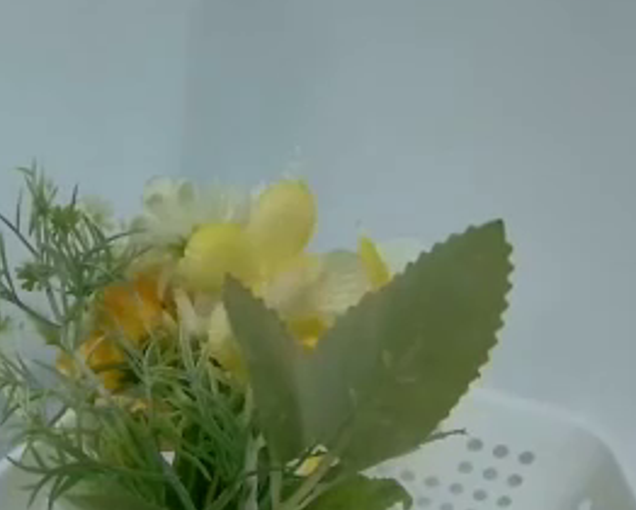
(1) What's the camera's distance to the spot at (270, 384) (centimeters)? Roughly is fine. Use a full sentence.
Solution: The estimated depth of the spot at (270, 384) from the camera is 9 cm.
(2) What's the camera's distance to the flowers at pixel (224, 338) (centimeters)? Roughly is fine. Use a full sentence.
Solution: The estimated depth of the flowers at pixel (224, 338) from the camera is 10 cm.
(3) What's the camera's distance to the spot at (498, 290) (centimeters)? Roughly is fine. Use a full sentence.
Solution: The estimated depth of the spot at (498, 290) from the camera is 10 cm.
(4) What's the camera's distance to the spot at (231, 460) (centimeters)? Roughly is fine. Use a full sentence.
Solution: The estimated depth of the spot at (231, 460) from the camera is 8 cm.
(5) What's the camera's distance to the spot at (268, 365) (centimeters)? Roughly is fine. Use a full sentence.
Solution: The estimated depth of the spot at (268, 365) from the camera is 9 cm.
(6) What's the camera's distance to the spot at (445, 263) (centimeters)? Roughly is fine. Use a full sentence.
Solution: The estimated depth of the spot at (445, 263) from the camera is 10 cm.
